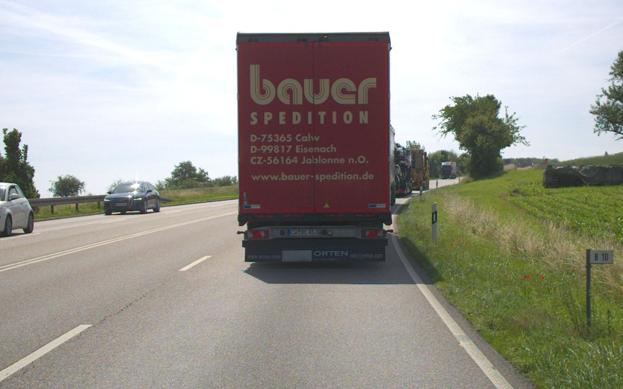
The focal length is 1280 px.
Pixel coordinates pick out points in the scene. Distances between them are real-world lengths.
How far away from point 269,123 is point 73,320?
7745mm

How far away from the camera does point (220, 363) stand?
10.7m

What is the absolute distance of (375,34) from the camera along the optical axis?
20.8 meters

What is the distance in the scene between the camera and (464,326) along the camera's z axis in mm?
13241

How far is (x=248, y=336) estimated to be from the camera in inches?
485

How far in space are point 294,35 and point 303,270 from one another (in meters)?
3.81

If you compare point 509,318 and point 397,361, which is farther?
point 509,318

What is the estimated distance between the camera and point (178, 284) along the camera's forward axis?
18319 mm

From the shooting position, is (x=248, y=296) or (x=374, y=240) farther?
(x=374, y=240)

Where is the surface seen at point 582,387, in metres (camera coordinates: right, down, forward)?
(1.86, 1.32, 8.78)

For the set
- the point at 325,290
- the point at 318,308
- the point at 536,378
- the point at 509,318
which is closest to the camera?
the point at 536,378

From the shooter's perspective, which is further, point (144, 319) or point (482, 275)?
point (482, 275)

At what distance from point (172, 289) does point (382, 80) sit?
17.8 feet

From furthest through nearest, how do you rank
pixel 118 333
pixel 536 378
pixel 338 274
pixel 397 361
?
pixel 338 274 → pixel 118 333 → pixel 397 361 → pixel 536 378

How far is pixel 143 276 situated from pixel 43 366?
9.56 meters

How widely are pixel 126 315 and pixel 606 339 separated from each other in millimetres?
5335

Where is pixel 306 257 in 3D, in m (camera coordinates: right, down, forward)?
(-0.08, 1.02, 20.94)

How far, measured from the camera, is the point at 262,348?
11.5 metres

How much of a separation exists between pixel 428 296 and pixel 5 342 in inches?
248

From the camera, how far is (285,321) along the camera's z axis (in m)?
13.6

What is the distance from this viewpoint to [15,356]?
432 inches

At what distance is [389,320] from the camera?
13688 mm

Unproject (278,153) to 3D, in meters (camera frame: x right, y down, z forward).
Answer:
(-0.55, -0.66, 20.86)
